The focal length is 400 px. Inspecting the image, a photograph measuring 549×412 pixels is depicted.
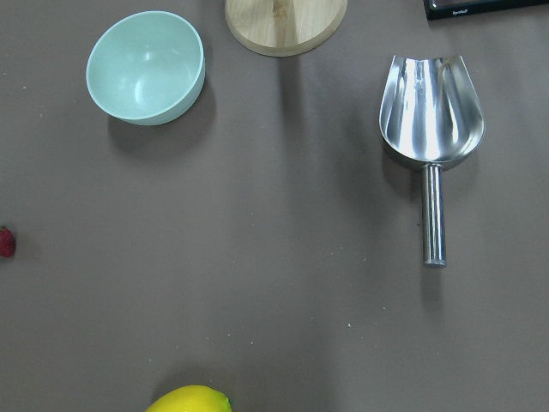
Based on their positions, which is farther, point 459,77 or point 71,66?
point 71,66

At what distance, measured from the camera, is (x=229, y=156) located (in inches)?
17.60

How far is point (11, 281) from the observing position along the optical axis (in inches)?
17.69

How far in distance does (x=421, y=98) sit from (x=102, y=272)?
15.26 inches

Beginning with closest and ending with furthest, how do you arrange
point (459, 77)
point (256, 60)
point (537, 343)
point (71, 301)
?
point (537, 343), point (459, 77), point (71, 301), point (256, 60)

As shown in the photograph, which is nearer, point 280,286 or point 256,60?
point 280,286

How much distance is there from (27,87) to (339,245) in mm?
450

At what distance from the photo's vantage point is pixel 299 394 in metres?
0.37

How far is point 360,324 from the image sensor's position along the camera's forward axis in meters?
0.38

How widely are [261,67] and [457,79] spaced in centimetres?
21.6

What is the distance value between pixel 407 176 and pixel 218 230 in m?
0.21

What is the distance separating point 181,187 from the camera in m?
0.45

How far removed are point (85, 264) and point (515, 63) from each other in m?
0.52

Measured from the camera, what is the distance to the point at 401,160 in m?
0.38

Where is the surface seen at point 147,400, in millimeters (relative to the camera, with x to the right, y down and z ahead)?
(-128, 195, 394)

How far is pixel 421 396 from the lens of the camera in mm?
358

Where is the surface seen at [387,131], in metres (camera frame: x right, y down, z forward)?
(0.109, -0.071, 0.388)

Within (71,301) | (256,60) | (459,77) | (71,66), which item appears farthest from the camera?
(71,66)

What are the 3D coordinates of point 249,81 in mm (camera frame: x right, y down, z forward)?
(-31, -146, 469)

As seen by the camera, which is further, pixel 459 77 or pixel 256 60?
pixel 256 60

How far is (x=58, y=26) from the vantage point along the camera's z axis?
21.07 inches

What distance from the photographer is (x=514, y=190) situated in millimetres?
390

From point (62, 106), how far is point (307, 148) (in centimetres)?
31.8
